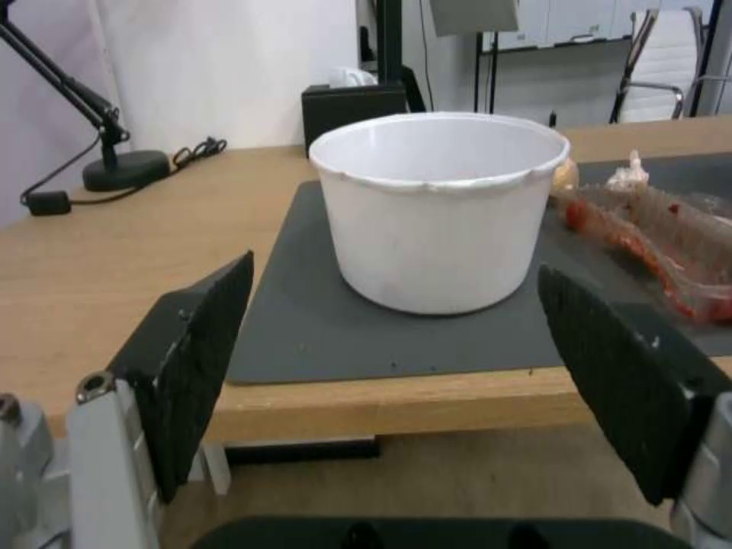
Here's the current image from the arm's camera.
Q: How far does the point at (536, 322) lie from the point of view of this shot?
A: 29.7 cm
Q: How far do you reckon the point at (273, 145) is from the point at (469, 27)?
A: 141.0 cm
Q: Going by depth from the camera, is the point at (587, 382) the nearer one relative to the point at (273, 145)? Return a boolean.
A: true
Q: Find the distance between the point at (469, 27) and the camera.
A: 183.9 cm
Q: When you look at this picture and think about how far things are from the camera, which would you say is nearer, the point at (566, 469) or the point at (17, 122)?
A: the point at (17, 122)
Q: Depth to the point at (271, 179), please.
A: 65.4 cm
